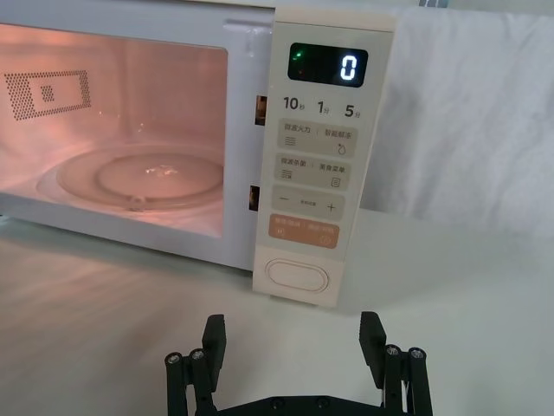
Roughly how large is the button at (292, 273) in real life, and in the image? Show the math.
True size ≈ 5.6 cm
Edge pixels: (266, 268), (327, 281)
Apparent size = √((327 − 266)² + (281 − 268)²) = 62 px
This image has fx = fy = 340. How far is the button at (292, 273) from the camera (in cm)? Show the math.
Distance from the camera = focal length × true size ÷ apparent size = 340 × 5.6 ÷ 62 = 30.7 cm
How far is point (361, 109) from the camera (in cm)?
23.9
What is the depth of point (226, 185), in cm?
29.0
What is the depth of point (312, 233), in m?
0.288
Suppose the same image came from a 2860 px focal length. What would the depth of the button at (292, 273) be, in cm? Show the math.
Distance from the camera = focal length × true size ÷ apparent size = 2860 × 5.6 ÷ 62 = 258.3 cm
